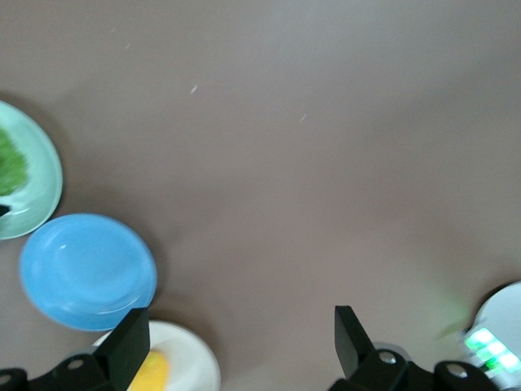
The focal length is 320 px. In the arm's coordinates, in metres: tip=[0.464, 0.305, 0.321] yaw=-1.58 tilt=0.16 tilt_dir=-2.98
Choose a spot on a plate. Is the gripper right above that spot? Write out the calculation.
Plate: pixel (87, 268)
Going straight down, the gripper lands at: (247, 179)
Error right in the image ≈ -0.255 m
Error up in the image ≈ -0.137 m
Image right, in the arm's axes = (cos(yaw), sin(yaw)) = (cos(-1.58), sin(-1.58)) = (-0.009, -1.000)
Image up, in the arm's axes = (-sin(yaw), cos(yaw)) = (1.000, -0.009)
Move = error right * image right + error up * image up = -0.255 * (-0.009, -1.000) + (-0.137) * (1.000, -0.009) = (-0.135, 0.256) m
Target = tip + move = (0.464, 0.305) + (-0.135, 0.256) = (0.329, 0.561) m
Distance to move = sqrt((-0.135)^2 + 0.256^2) = 0.289 m
Lined up (within 0.02 m)? 0.289 >= 0.02, so no
